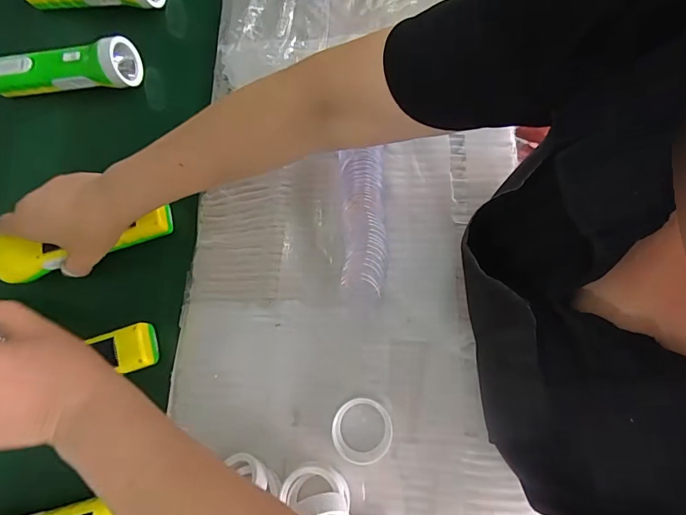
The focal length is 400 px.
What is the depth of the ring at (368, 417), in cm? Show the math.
Endpoints: (362, 396), (362, 466)
Physical span ≈ 6.5 cm
Span in the image = 466 - 396 = 70 px
Depth = focal length * physical span / span in the image = 400 * 6.5 / 70 = 37.1 cm
